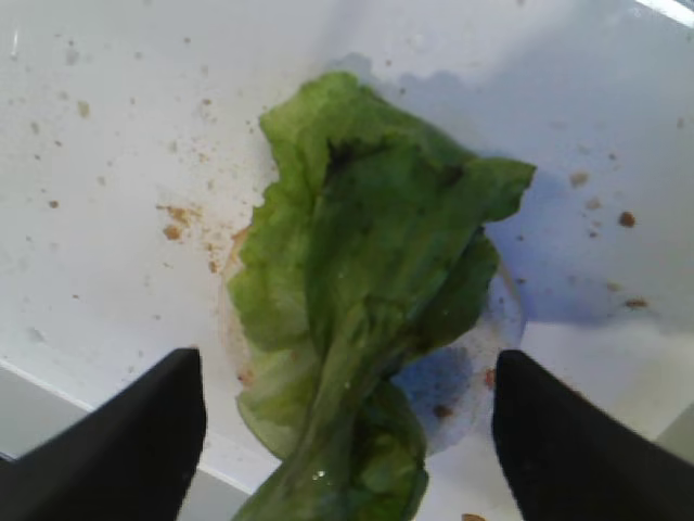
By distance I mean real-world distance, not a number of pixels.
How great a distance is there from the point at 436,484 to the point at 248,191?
4.68 inches

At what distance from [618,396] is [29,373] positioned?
0.206 meters

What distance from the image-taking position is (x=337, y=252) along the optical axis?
114 millimetres

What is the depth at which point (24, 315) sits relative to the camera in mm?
191

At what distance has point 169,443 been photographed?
100mm

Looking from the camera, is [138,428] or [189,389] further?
[189,389]

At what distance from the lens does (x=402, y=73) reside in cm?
13.4

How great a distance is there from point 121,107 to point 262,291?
6.8cm

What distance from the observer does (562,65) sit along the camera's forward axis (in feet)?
0.416

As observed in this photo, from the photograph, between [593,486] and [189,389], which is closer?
[593,486]

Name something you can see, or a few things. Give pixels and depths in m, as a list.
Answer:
- lettuce (369, 315): 0.108 m

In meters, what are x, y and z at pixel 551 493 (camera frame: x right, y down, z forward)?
(0.034, 0.042, 0.090)

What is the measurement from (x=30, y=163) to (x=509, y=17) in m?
0.145

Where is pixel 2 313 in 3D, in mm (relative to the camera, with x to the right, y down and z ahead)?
(-126, 25, 193)

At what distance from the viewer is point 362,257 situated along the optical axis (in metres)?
0.112

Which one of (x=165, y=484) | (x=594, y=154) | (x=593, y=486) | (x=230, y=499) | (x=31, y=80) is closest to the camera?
(x=593, y=486)

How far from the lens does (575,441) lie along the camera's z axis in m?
0.082

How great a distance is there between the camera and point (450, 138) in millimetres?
138
